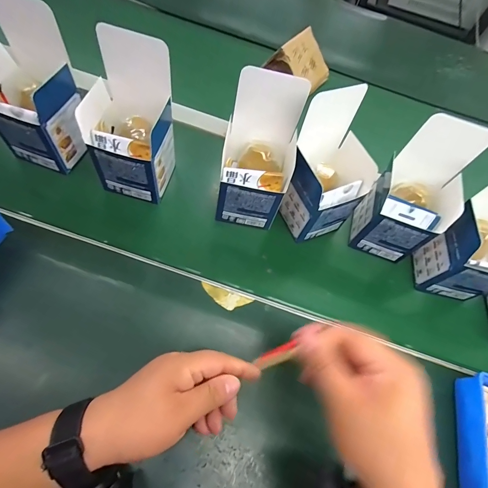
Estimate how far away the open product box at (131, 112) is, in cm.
37.4
